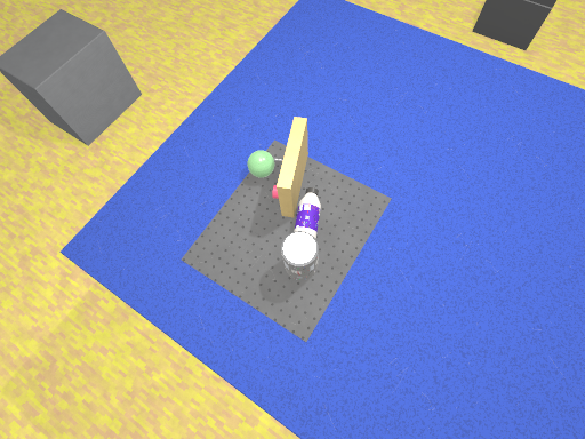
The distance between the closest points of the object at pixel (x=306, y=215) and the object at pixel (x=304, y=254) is 0.7 inches.
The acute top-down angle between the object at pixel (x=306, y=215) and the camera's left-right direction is 80 degrees.
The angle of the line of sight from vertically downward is 25 degrees.
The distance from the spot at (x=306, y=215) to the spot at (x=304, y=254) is 5.0 inches.
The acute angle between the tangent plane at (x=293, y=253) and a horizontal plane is 1 degree.
